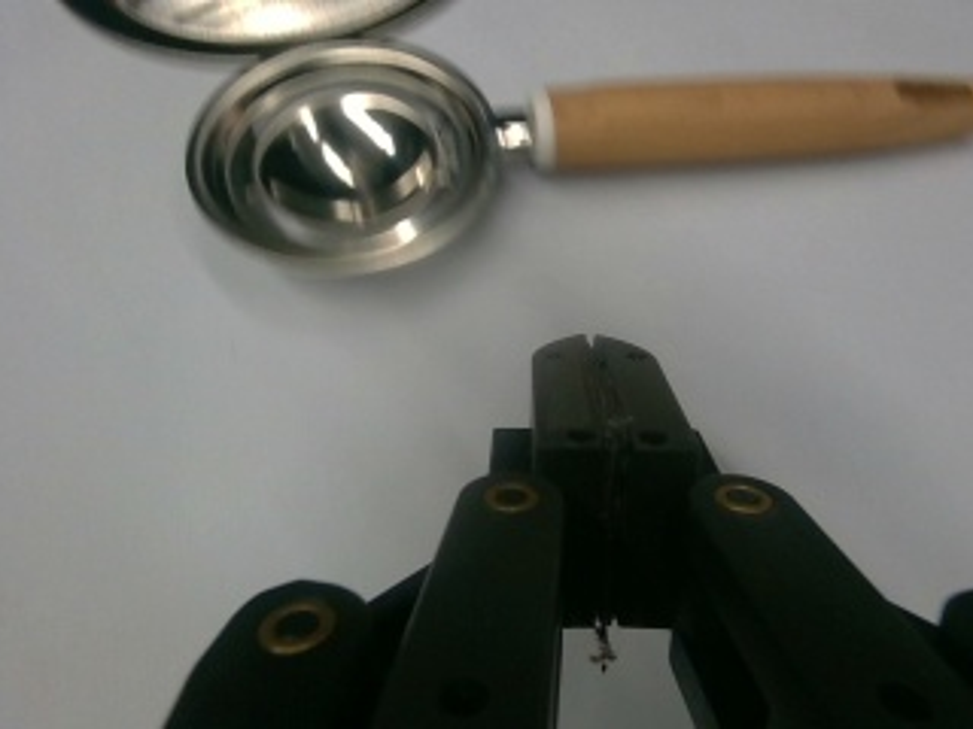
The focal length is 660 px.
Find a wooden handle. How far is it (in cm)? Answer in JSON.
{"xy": [633, 126], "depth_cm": 15.6}
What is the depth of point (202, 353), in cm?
14.8
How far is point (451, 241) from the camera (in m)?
0.162
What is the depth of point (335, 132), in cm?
16.3
